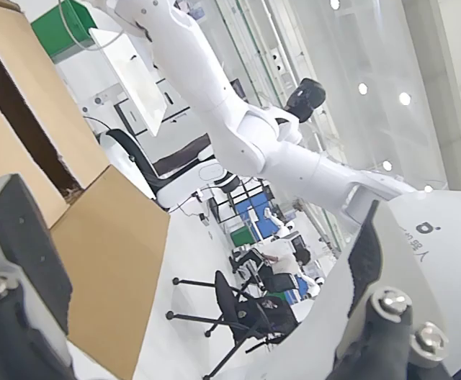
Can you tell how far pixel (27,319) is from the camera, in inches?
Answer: 2.8
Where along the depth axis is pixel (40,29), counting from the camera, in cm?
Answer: 184.9
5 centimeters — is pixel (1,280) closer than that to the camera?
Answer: No.
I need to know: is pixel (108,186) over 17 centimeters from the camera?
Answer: Yes.
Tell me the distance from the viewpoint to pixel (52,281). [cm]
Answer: 9.8
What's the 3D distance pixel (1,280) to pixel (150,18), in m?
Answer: 0.438
